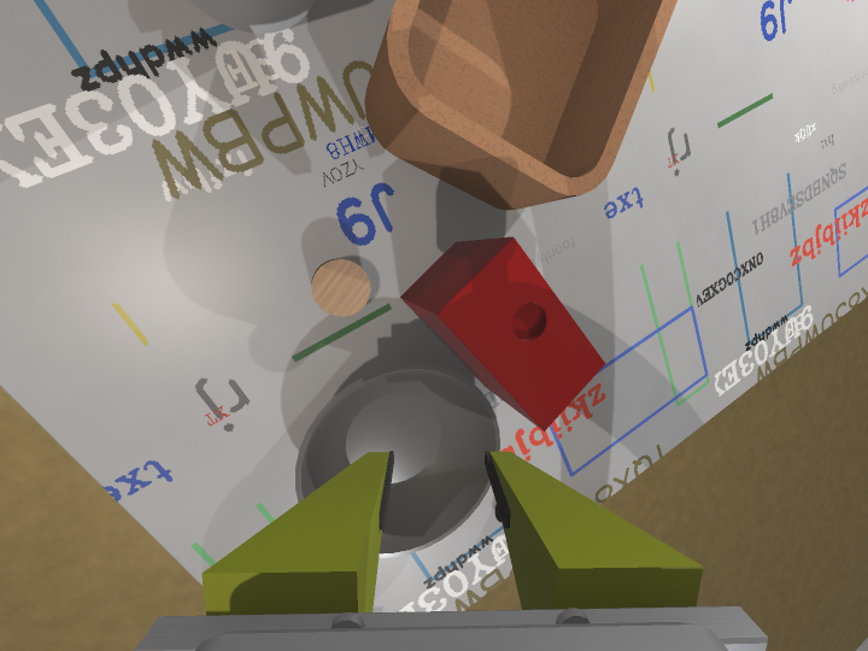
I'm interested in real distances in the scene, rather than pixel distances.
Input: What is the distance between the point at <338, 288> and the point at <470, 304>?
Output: roughly 72 mm
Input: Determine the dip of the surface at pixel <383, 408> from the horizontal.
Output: roughly 0 deg
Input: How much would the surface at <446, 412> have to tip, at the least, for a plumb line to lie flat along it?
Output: roughly 55 deg
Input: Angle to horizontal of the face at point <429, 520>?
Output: roughly 59 deg
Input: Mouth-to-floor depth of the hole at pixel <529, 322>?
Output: roughly 5 mm
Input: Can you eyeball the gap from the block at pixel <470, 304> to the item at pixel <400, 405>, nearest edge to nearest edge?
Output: roughly 6 mm
